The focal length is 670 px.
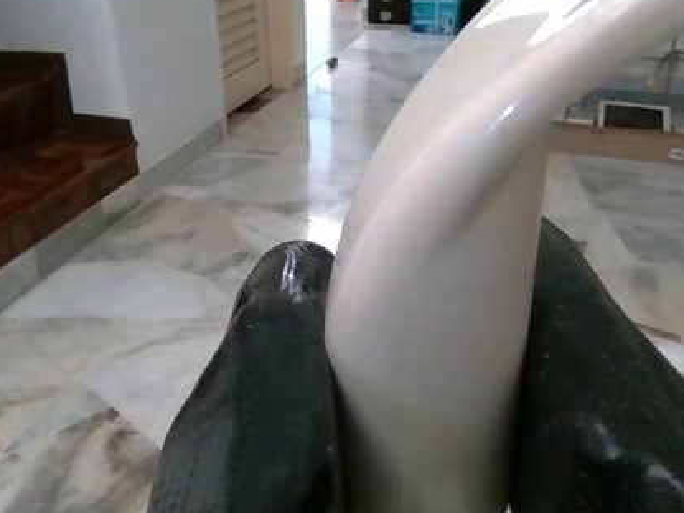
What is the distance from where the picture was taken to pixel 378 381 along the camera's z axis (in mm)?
62

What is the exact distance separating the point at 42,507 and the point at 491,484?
1.076 metres

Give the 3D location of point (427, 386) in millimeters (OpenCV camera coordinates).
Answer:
(8, 12, 61)

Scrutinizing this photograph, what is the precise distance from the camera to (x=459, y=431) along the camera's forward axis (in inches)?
2.51

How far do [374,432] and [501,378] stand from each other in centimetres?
1.3

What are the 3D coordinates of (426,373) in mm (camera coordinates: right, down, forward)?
(8, 11, 61)

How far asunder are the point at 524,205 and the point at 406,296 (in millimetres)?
13

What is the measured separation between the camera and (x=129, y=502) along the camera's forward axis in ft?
3.213

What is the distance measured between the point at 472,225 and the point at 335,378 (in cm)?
2.0

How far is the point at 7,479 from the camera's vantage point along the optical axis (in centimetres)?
102.1

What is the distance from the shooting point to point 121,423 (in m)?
1.127

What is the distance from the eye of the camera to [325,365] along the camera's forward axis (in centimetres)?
6.4

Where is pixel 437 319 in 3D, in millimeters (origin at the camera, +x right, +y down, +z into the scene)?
(8, 6, 58)

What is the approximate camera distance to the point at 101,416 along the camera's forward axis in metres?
1.140

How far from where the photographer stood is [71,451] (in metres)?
1.071

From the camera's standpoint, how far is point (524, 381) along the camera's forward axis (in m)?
0.065
